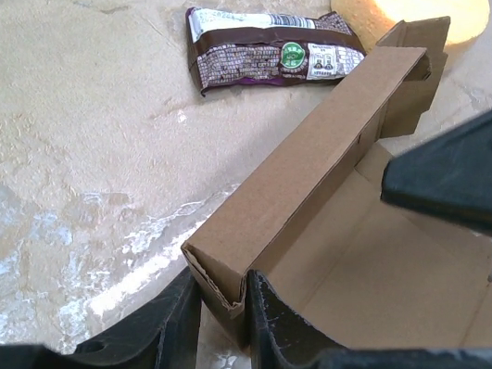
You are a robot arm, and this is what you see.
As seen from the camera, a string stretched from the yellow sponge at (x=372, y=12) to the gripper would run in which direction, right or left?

Left.

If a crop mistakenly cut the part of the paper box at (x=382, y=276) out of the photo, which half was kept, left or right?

Left.

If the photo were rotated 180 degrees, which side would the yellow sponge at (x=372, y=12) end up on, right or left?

Left.

